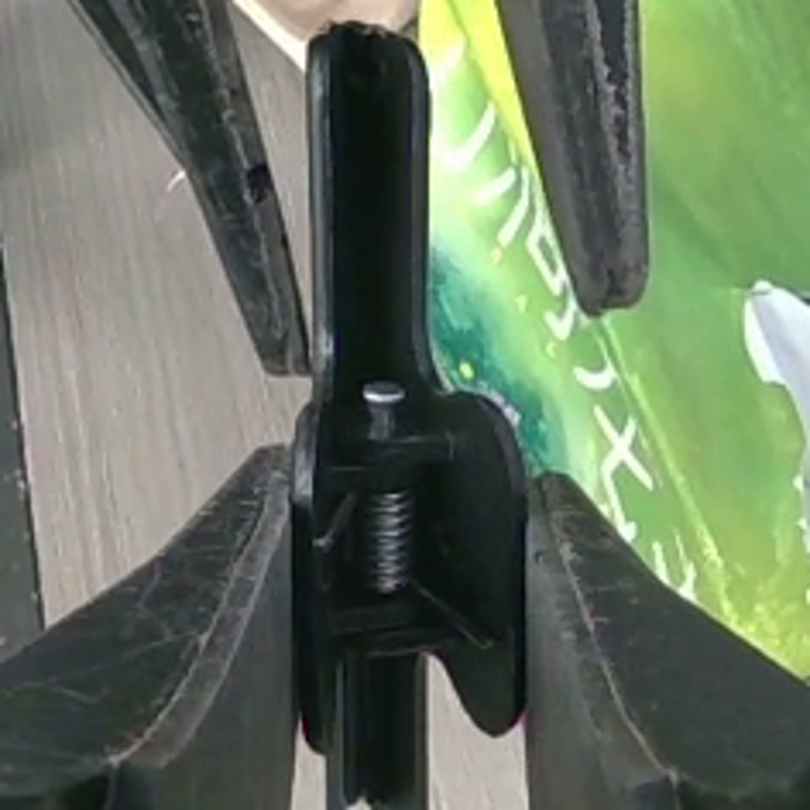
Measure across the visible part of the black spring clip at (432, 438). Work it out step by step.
True size ~ 2.1 cm
Opposite edges: (300, 441), (512, 437)
Apparent size = sqrt((512 - 300)**2 + (441 - 437)**2) = 212 px
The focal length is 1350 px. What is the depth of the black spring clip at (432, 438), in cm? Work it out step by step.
Depth = focal length * true size / apparent size = 1350 * 2.1 / 212 = 13.4 cm
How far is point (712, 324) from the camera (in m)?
0.257
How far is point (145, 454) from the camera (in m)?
0.542
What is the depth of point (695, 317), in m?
0.259
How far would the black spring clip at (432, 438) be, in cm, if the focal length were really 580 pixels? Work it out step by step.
Depth = focal length * true size / apparent size = 580 * 2.1 / 212 = 5.7 cm
